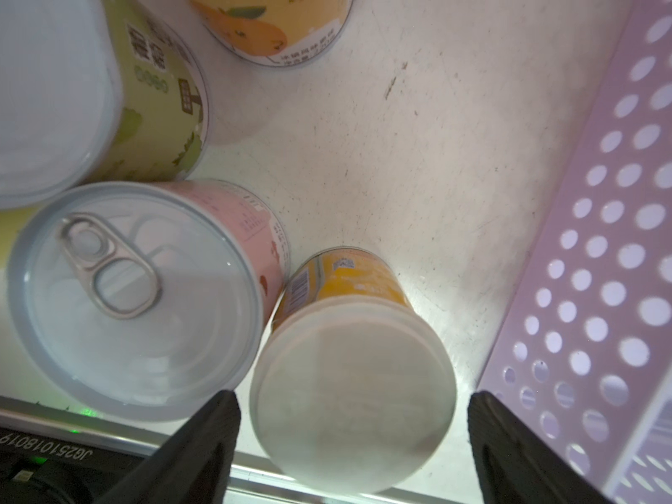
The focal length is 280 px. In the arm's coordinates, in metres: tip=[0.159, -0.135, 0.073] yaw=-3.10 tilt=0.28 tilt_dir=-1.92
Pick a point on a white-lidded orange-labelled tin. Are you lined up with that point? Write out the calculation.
White-lidded orange-labelled tin: pixel (351, 371)
Where the gripper would land: (351, 407)
Offset right in the image ≈ 0.000 m
Offset up in the image ≈ 0.017 m
Image right, in the arm's axes = (cos(yaw), sin(yaw)) = (cos(-3.10), sin(-3.10)) = (-0.999, -0.042)
Image up, in the arm's axes = (-sin(yaw), cos(yaw)) = (0.042, -0.999)
Move = offset right * image right + offset up * image up = 0.000 * (-0.999, -0.042) + 0.017 * (0.042, -0.999) = (0.001, -0.017) m
New position = tip + move = (0.159, -0.135) + (0.001, -0.017) = (0.160, -0.152) m
Distance to move = sqrt(0.001^2 + (-0.017)^2) = 0.017 m
Lined up (within 0.02 m)? 0.017 < 0.02, so yes
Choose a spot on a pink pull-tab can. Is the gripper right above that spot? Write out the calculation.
Pink pull-tab can: pixel (136, 296)
Where the gripper would land: (351, 407)
Offset right in the image ≈ -0.065 m
Offset up in the image ≈ 0.038 m
Image right, in the arm's axes = (cos(yaw), sin(yaw)) = (cos(-3.10), sin(-3.10)) = (-0.999, -0.042)
Image up, in the arm's axes = (-sin(yaw), cos(yaw)) = (0.042, -0.999)
Move = offset right * image right + offset up * image up = -0.065 * (-0.999, -0.042) + 0.038 * (0.042, -0.999) = (0.067, -0.035) m
New position = tip + move = (0.159, -0.135) + (0.067, -0.035) = (0.226, -0.170) m
Distance to move = sqrt(0.067^2 + (-0.035)^2) = 0.076 m
Lined up (within 0.02 m)? 0.076 >= 0.02, so no
